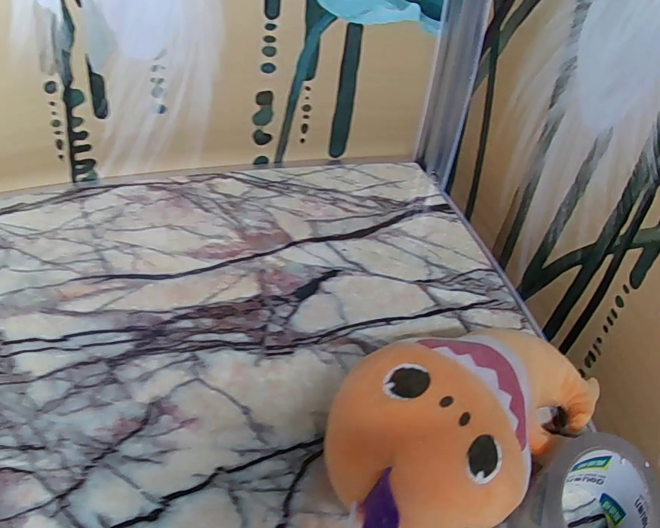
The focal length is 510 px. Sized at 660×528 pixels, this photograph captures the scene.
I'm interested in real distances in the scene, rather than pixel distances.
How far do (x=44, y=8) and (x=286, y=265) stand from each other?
0.325 metres

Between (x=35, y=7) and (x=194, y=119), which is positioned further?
(x=194, y=119)

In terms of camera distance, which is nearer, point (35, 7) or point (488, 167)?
point (35, 7)

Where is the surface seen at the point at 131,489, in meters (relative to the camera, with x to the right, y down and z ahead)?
(-0.111, 0.131, 0.257)

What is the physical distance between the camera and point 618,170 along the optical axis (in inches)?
14.15

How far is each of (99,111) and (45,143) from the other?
6.8cm

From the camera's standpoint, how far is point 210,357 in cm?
33.7

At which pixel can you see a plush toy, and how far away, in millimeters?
(440,449), 215 millimeters

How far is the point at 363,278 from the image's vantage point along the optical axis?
0.419m

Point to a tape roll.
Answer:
(606,501)

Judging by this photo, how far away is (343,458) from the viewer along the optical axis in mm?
235

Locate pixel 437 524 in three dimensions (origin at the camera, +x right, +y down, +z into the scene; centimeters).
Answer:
(5.3, 11.5, 20.3)

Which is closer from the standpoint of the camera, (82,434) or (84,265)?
(82,434)

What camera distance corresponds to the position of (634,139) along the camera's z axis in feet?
1.104

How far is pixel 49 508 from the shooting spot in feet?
0.768

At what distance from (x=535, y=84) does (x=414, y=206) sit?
0.180m

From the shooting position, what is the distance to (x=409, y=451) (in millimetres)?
214

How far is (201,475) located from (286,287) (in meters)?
0.169

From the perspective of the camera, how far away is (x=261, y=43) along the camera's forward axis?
1.523ft
